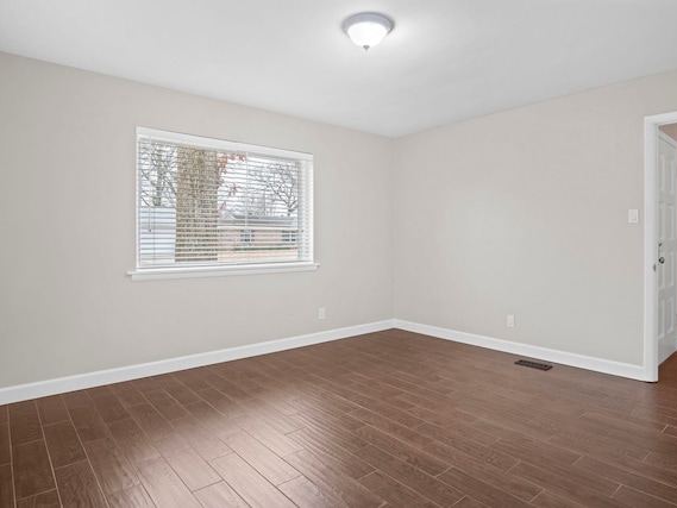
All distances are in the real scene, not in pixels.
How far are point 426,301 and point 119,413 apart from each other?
3.62 m

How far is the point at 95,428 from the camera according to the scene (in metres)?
2.66

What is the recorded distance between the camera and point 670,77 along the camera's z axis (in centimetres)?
335

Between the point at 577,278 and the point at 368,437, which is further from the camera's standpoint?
the point at 577,278

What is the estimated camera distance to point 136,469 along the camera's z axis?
2188mm

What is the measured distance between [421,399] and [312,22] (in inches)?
108

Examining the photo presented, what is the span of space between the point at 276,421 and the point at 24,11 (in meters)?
2.98

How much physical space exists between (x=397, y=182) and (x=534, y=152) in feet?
6.11

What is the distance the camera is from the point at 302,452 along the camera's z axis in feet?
7.71

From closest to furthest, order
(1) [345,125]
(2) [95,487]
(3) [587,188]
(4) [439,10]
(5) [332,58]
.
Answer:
(2) [95,487] → (4) [439,10] → (5) [332,58] → (3) [587,188] → (1) [345,125]

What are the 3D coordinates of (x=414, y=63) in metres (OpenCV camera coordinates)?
(0.59, -1.49, 3.23)

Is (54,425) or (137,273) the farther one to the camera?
(137,273)

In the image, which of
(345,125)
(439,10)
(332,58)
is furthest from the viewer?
(345,125)

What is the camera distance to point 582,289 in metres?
3.89

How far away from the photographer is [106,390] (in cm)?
332

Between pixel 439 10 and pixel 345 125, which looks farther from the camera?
pixel 345 125

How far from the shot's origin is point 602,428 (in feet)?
8.59

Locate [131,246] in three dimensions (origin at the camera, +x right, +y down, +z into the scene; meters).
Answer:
(-1.79, -0.06, 3.60)

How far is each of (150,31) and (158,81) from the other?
3.03ft

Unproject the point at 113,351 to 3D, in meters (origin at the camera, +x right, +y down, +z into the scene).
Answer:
(-1.90, 0.82, 3.51)

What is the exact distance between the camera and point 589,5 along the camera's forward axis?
2413mm

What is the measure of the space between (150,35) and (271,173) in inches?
75.9

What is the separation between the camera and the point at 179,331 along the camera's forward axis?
3859 millimetres
